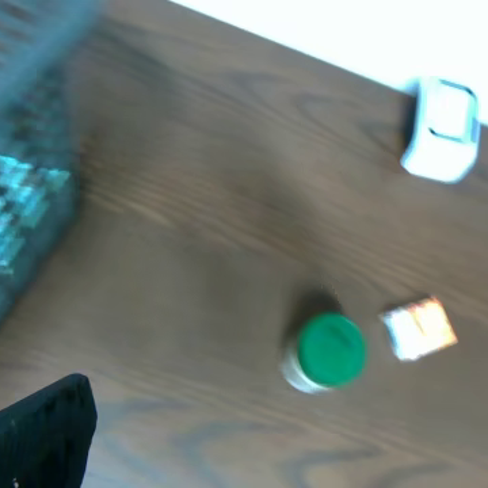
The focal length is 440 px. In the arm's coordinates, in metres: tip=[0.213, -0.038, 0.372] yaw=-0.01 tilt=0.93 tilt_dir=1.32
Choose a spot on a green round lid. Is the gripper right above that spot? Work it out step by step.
Green round lid: pixel (331, 346)
Going straight down, the gripper lands at: (179, 437)
Error right in the picture ≈ 0.126 m
Error up in the picture ≈ 0.080 m
Picture right, in the arm's axes = (cos(yaw), sin(yaw)) = (cos(-0.01), sin(-0.01)) = (1.000, -0.010)
Picture up, in the arm's axes = (-sin(yaw), cos(yaw)) = (0.010, 1.000)
Move = error right × picture right + error up × picture up = 0.126 × (1.000, -0.010) + 0.080 × (0.010, 1.000) = (0.127, 0.079) m
Goal = tip + move = (0.213, -0.038) + (0.127, 0.079) = (0.340, 0.041) m
Distance to move = √(0.127² + 0.079²) = 0.150 m
Lined up (within 0.02 m)? 0.150 ≥ 0.02, so no
